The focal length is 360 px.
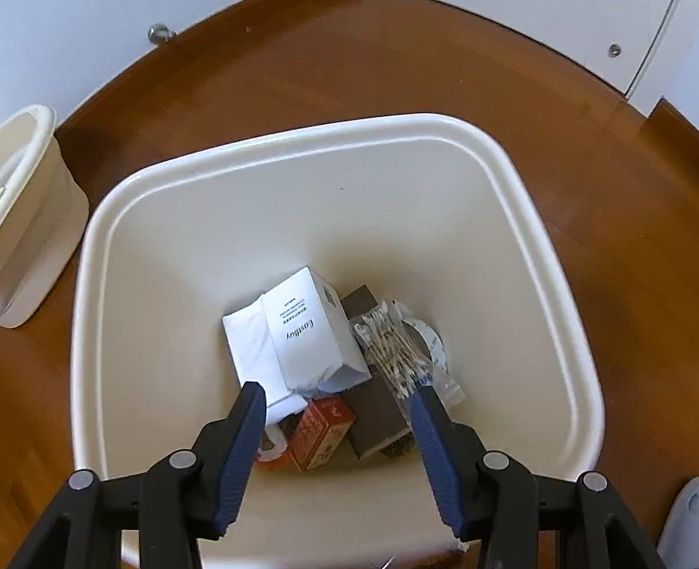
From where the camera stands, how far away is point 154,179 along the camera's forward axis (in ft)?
0.731

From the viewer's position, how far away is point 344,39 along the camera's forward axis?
2.344 feet

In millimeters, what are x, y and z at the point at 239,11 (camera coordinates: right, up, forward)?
(-272, 717, 685)

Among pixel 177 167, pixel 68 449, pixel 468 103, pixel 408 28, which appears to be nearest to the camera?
pixel 177 167

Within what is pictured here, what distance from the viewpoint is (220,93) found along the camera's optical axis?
62.8 centimetres

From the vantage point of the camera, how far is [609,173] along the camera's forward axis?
1.828 ft

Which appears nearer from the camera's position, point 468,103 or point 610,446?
point 610,446

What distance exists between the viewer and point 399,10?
810 millimetres

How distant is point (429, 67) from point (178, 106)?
546 millimetres

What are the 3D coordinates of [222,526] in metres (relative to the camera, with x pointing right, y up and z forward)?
(-0.027, -0.052, 0.060)

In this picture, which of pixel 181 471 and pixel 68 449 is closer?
pixel 181 471

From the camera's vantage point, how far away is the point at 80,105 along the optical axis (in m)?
0.519

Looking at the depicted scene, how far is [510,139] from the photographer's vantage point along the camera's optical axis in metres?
0.572

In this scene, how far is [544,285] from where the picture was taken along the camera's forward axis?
0.190m

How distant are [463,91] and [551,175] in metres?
0.253

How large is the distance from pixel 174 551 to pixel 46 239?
0.546 m

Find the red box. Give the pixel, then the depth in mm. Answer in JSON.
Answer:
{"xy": [321, 431], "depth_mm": 261}

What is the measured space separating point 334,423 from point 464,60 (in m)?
0.820

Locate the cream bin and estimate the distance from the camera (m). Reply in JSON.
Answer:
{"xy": [536, 235], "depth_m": 0.197}
